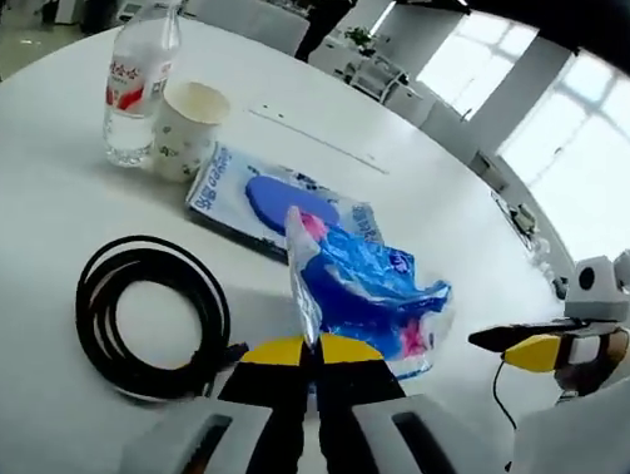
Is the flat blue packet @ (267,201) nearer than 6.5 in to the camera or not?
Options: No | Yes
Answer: No
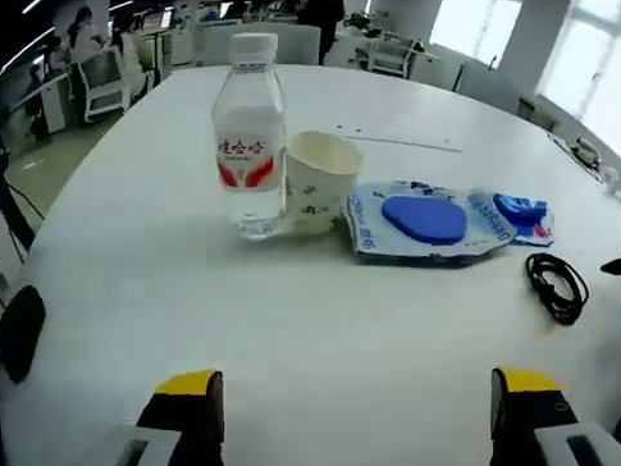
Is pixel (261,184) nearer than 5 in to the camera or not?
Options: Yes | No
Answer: No
